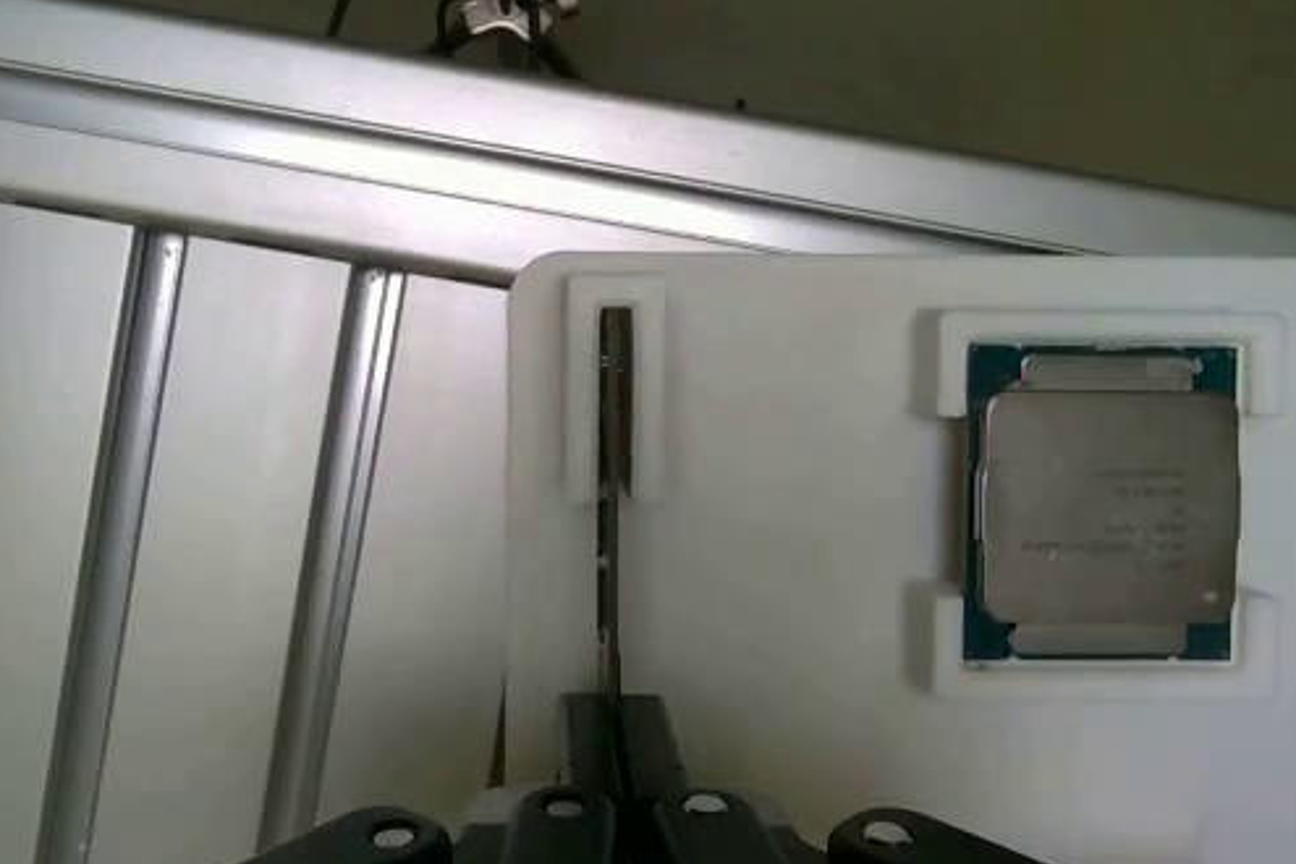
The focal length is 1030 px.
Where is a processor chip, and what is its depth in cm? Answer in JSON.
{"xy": [1100, 553], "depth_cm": 16.8}
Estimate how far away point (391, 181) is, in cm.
18.8
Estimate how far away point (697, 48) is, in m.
1.039
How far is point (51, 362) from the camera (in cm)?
18.5
